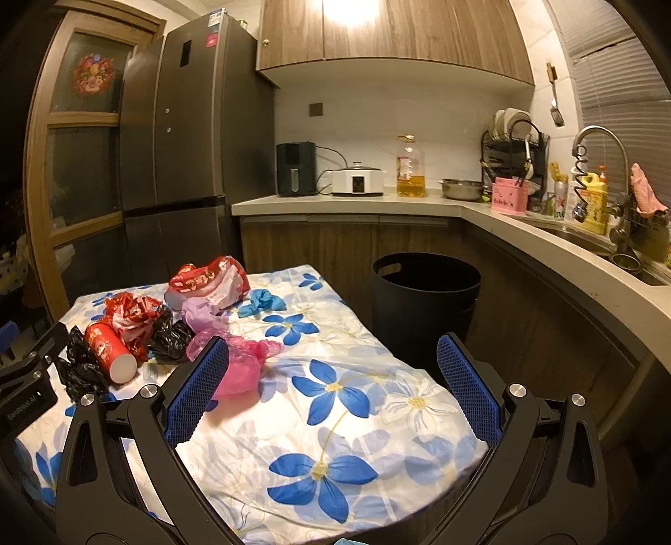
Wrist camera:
From where the picture was taken, the pink plastic bag @ (241, 369) is about 10.2in away.
The z-distance from the camera to the black bin @ (424, 294) is 15.1in.
The direct distance between the floral-clothed counter @ (336, 403) and the pink plastic bag @ (241, 369) works out to 4.6in.
In the depth comparison of point (414, 344) and the floral-clothed counter @ (336, 403), the closer one is the floral-clothed counter @ (336, 403).
